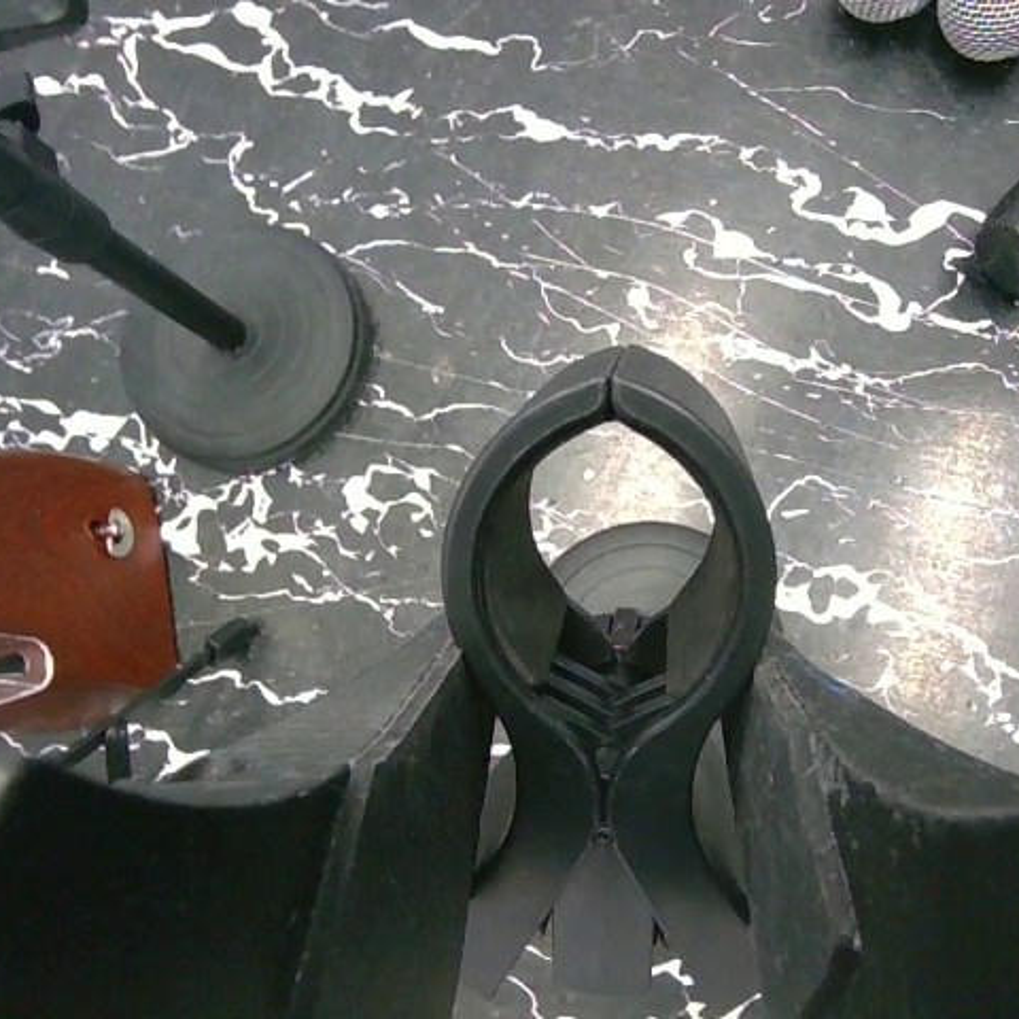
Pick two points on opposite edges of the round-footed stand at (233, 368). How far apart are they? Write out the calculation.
Real span: about 11.1 cm
Opposite edges: (161, 441), (338, 264)
Apparent span = sqrt((338 - 161)^2 + (441 - 264)^2) = 250 px
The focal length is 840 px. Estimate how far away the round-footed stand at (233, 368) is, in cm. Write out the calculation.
Distance from the camera = focal length * real span / apparent span = 840 * 11.1 / 250 = 37.3 cm
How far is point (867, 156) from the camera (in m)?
0.38
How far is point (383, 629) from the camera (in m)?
0.36
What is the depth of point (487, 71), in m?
0.40
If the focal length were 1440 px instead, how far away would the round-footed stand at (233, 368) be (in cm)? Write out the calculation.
Distance from the camera = focal length * real span / apparent span = 1440 * 11.1 / 250 = 63.9 cm
